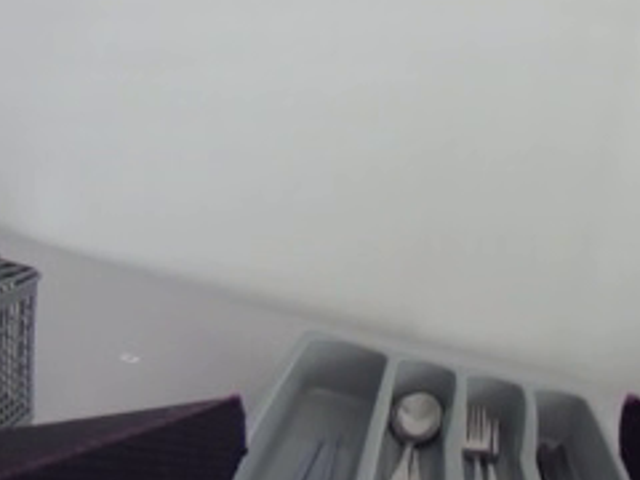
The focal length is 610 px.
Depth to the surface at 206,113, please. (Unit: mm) 811 mm.
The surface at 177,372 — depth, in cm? 56.3 cm.
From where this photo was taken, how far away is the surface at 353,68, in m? 0.772 m.
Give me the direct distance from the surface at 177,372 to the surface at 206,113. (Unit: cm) 38.6 cm.
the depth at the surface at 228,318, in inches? 29.2 in.
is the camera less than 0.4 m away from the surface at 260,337 No.
